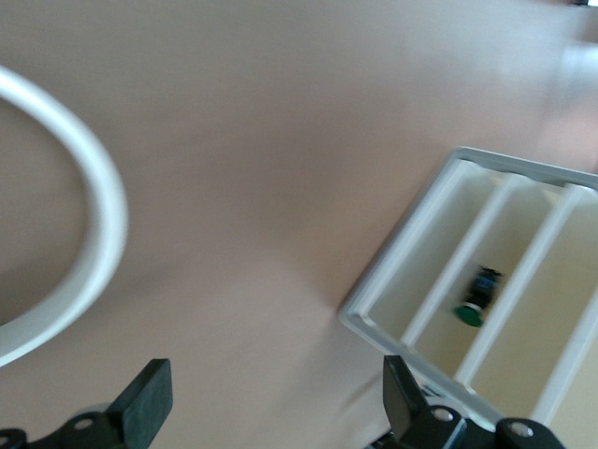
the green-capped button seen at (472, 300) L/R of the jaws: right
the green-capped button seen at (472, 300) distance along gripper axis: 0.31 m
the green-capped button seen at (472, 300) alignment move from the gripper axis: 0.24 m to the right / 0.06 m down
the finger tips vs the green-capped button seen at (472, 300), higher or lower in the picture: lower
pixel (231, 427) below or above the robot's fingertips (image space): below
